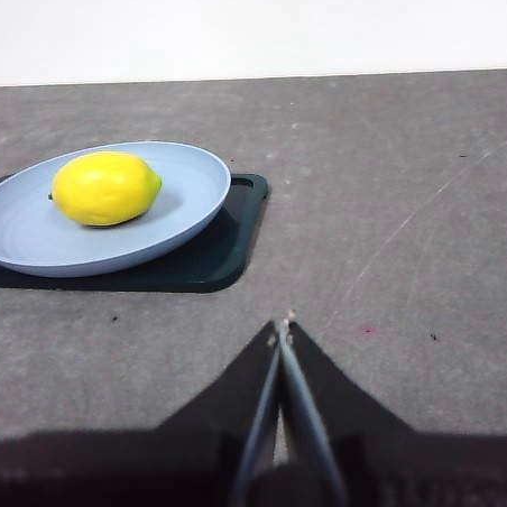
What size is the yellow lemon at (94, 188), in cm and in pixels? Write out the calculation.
Physical size ≈ 7.9 cm
Opposite edges: (52, 188), (160, 188)
Apparent size = 160 - 52 = 108 px
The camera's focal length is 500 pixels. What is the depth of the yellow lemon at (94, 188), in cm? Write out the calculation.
Depth = focal length × physical size / apparent size = 500 × 7.9 / 108 = 36.6 cm
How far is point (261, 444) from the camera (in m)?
0.095
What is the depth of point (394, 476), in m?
0.053
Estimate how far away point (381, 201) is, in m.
0.429
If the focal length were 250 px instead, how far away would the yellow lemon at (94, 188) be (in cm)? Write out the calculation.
Depth = focal length × physical size / apparent size = 250 × 7.9 / 108 = 18.3 cm
